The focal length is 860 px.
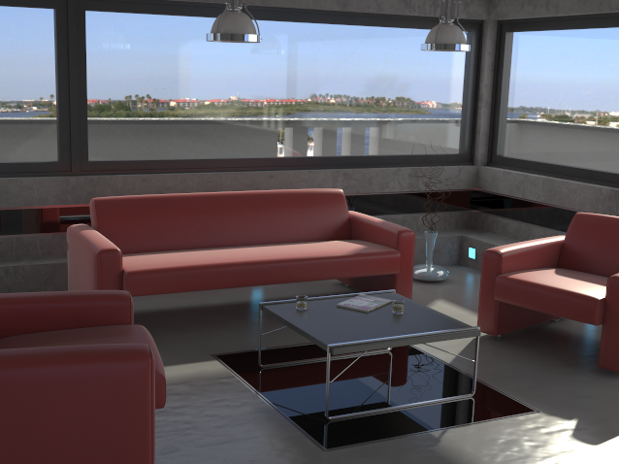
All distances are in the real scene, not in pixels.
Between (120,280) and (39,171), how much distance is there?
182cm

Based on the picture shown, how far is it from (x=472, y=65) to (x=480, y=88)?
25 cm

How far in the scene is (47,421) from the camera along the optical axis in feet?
11.9

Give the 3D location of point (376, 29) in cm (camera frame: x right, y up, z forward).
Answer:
(66, 198, 851)

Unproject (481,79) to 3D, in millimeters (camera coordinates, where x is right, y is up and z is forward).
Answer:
(1789, 1588, 9048)

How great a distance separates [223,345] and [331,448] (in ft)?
5.88

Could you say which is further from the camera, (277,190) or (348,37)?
(348,37)

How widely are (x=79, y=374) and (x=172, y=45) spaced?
180 inches

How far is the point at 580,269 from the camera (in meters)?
6.52

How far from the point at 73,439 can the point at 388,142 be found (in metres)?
5.72

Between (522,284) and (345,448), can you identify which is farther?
(522,284)

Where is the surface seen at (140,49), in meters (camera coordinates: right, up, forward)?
(-1.47, 1.59, 7.48)

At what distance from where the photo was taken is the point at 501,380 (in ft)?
18.0

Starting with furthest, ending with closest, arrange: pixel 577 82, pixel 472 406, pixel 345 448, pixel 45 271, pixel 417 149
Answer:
pixel 417 149 > pixel 577 82 > pixel 45 271 > pixel 472 406 > pixel 345 448

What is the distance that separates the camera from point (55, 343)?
4.31 meters

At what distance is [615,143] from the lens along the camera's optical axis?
7735mm

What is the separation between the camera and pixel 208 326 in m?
6.41

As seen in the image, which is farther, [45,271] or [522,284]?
[45,271]

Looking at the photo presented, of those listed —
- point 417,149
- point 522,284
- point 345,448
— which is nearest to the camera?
point 345,448

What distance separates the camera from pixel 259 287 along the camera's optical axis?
7.63 meters

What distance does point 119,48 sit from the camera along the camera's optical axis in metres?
7.40

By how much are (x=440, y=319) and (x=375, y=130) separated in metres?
3.76

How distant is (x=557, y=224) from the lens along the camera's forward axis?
817 cm
